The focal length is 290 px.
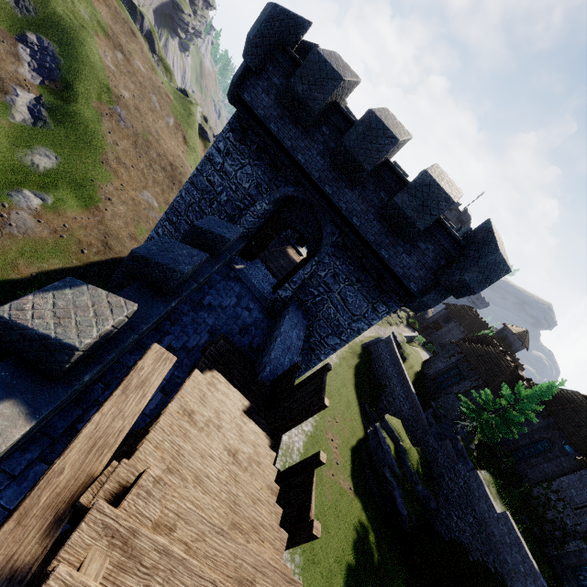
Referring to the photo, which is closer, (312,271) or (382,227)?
(382,227)

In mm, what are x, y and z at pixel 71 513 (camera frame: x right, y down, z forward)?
(-1391, 1374, 1836)

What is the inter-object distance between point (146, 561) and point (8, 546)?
724mm

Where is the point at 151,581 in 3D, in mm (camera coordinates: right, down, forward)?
(-800, 1628, 1656)

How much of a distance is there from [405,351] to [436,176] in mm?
34269

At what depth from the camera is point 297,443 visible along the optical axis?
2211 cm

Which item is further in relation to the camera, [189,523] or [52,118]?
[52,118]

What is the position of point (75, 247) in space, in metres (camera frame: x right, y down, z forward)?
(-14.65, -3.11, 19.73)

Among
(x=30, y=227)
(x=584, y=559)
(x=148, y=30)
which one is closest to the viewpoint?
(x=30, y=227)

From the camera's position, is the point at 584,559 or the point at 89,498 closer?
the point at 89,498

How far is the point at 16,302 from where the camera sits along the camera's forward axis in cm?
435

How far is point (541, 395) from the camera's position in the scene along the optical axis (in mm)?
24188

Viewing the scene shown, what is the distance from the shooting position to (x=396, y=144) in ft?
29.1

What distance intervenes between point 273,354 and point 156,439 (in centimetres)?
623

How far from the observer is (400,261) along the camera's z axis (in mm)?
10031

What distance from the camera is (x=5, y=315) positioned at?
410 cm

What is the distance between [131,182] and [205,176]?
20344 millimetres

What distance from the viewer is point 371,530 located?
858 inches

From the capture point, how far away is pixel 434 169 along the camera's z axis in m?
9.13

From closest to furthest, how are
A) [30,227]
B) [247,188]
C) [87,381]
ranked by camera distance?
1. [87,381]
2. [247,188]
3. [30,227]

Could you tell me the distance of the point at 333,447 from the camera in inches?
974

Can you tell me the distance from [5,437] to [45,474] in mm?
2905

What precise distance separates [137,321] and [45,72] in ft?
113
